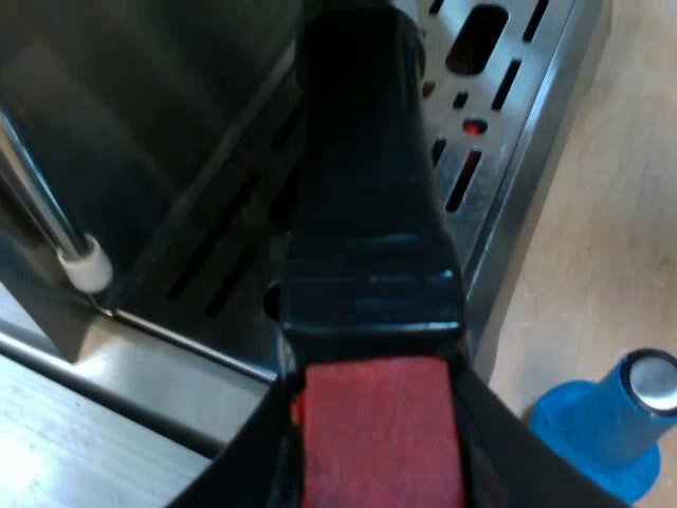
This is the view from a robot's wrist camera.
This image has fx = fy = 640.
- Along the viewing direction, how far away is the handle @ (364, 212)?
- 10.5 cm.
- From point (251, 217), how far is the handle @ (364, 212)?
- 15.2 cm.
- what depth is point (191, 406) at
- 21.2 cm.
